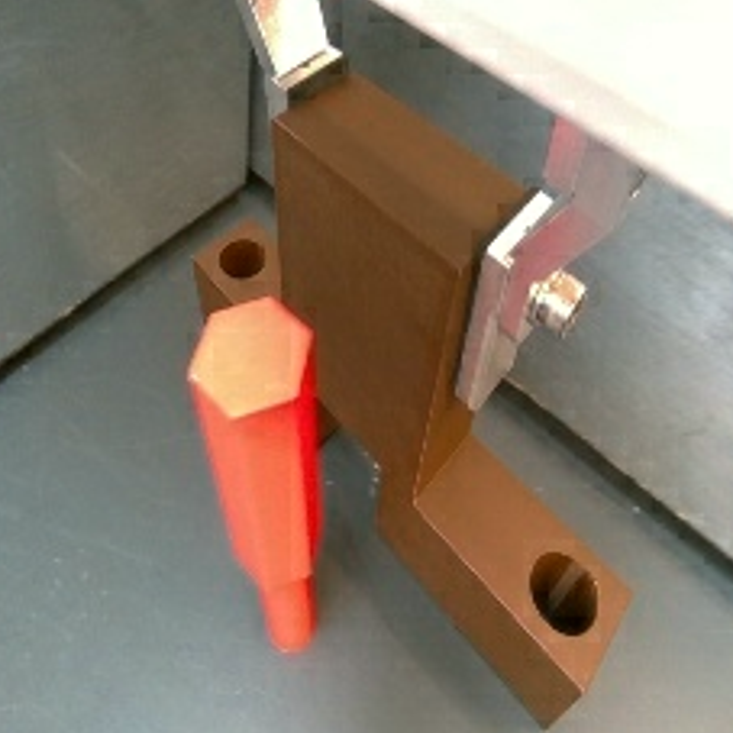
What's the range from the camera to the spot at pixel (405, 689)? I'd estimate 0.158 m.
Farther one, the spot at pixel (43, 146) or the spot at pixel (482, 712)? Farther: the spot at pixel (43, 146)
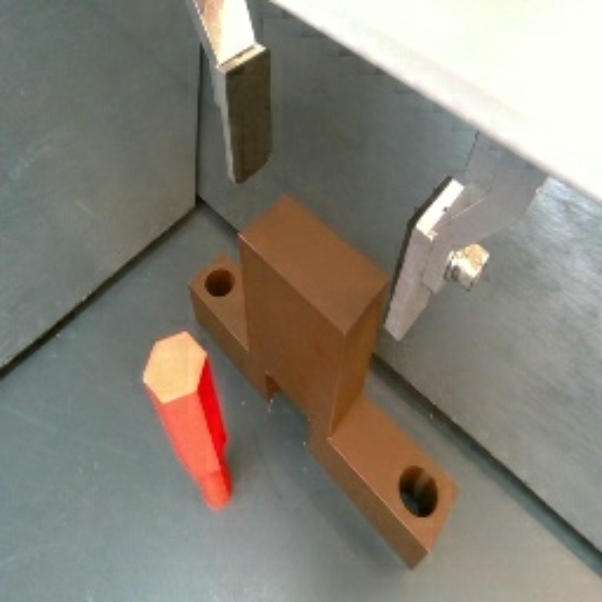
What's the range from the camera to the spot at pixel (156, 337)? I'd estimate 0.258 m.
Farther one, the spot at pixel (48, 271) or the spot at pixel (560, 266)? Farther: the spot at pixel (48, 271)
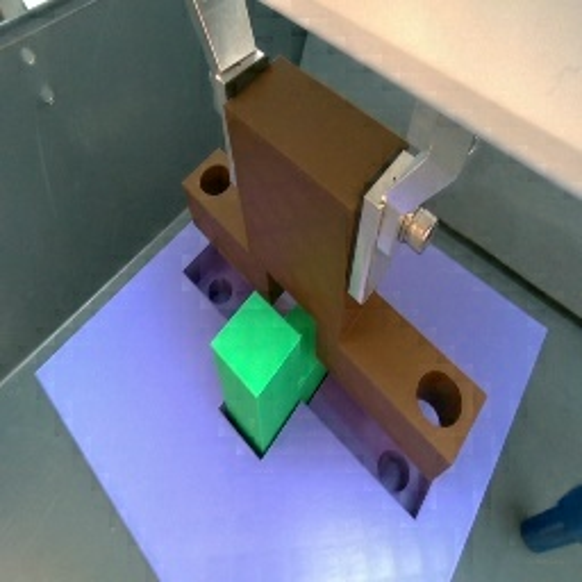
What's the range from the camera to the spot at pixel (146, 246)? I'd estimate 0.328 m.
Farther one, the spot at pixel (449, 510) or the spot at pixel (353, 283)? Farther: the spot at pixel (449, 510)
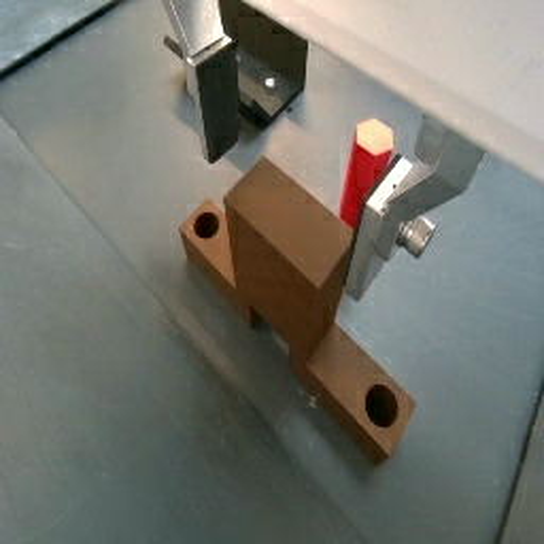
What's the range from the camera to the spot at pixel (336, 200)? I'd estimate 0.294 m.
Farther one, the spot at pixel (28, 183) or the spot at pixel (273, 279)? Farther: the spot at pixel (28, 183)
